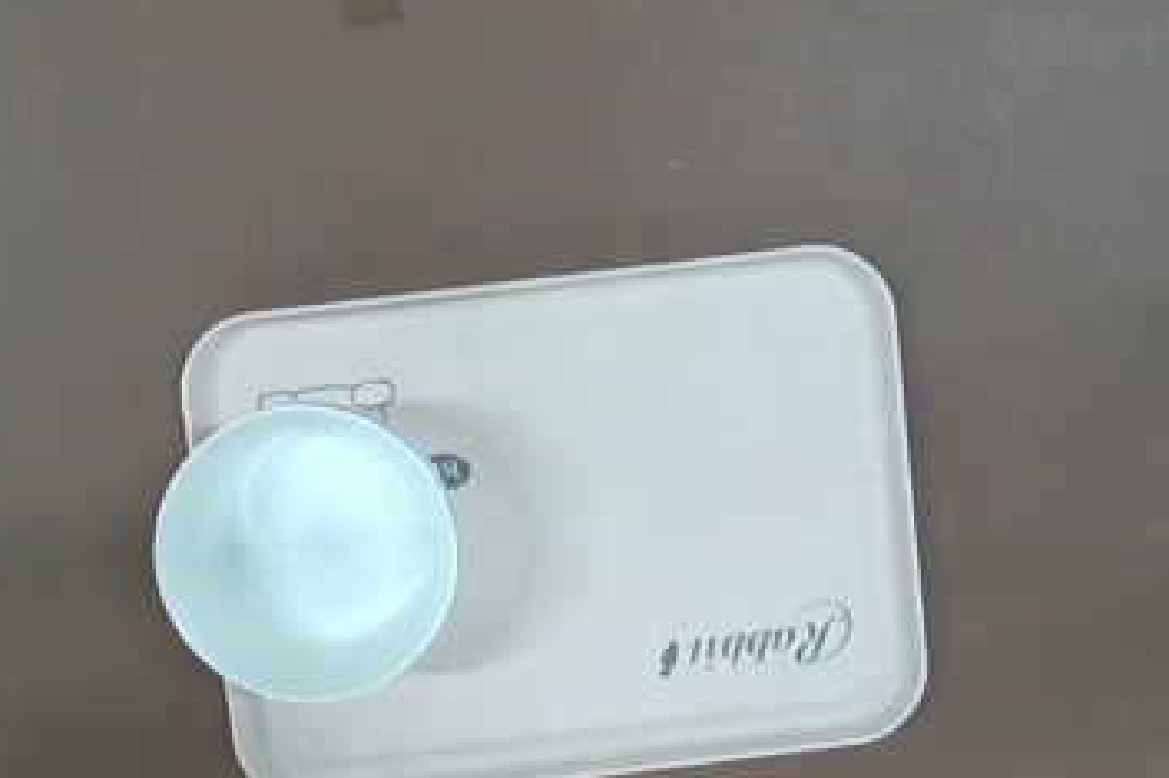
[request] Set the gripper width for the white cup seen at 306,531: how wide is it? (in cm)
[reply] About 11.8 cm.
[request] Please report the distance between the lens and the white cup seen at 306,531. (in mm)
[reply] Maybe 541 mm.
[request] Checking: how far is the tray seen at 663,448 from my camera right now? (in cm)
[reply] Depth: 55.5 cm.
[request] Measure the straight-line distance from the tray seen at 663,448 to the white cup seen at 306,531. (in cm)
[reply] About 15.6 cm, straight-line.
